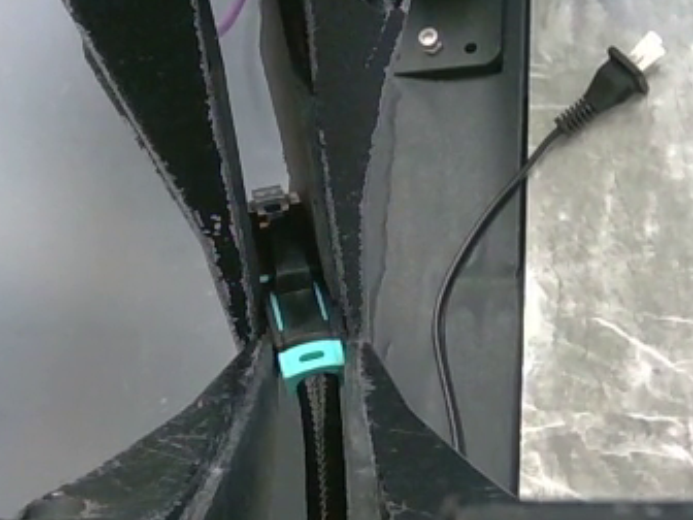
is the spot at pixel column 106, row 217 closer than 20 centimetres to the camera No
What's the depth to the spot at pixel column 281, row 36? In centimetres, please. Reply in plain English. Roughly 12.4 centimetres from the viewpoint.
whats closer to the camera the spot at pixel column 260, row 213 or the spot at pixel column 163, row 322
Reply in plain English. Pretty sure it's the spot at pixel column 260, row 213.
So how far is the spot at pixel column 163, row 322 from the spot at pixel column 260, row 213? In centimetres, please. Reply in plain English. Straight line: 30.8 centimetres.
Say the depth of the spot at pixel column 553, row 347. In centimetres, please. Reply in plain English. The spot at pixel column 553, row 347 sits about 35.4 centimetres away.
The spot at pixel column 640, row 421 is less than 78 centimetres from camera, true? Yes
